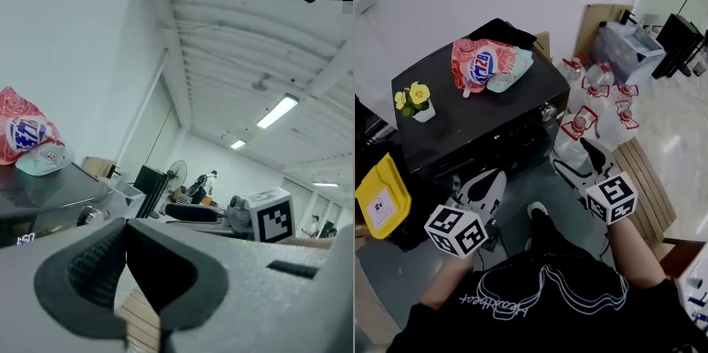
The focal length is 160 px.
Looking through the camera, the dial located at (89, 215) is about 33cm away.
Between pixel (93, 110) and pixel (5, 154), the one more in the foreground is pixel (5, 154).
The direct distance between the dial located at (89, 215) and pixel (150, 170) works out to 225cm.
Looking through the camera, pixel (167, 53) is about 186cm away.
